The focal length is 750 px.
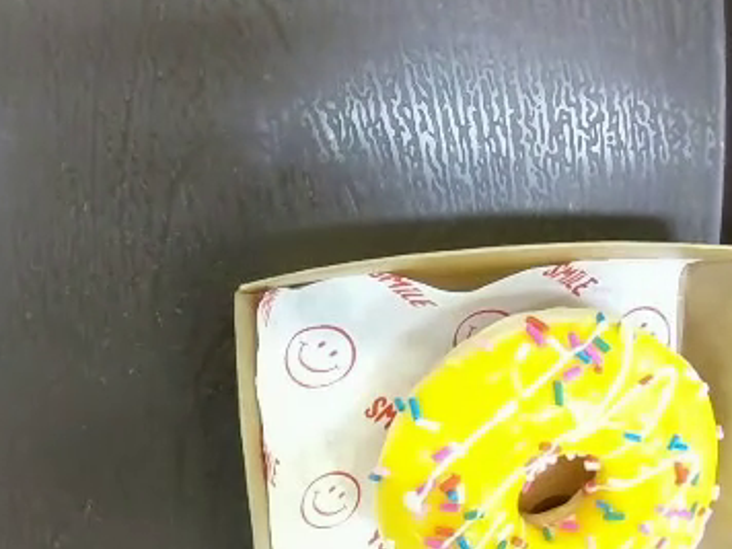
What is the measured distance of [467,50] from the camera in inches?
7.12

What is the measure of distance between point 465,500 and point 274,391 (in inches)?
2.05

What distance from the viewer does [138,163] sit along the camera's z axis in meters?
0.18

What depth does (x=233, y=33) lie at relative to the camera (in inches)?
6.95

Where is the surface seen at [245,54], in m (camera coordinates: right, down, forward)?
(-0.029, -0.055, 0.178)

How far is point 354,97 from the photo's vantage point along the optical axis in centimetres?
18.2

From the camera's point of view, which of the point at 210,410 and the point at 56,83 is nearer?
the point at 56,83

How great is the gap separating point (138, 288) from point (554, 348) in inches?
4.19

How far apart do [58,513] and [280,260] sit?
0.10 meters

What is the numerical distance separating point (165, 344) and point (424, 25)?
10.7 centimetres

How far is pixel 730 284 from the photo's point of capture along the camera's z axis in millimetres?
179

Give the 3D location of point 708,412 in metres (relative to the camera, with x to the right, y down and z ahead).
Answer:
(0.089, 0.033, 0.176)

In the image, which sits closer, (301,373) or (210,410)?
(301,373)

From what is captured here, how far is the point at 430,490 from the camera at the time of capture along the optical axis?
168 millimetres

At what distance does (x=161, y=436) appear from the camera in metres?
0.20

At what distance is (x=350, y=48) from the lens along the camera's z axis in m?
0.18

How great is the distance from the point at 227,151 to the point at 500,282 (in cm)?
7.4

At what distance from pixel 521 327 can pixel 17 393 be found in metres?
0.14

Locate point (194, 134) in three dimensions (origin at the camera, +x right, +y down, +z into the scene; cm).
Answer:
(-4.2, -3.6, 18.2)

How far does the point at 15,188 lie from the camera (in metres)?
0.18

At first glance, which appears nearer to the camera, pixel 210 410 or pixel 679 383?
pixel 679 383
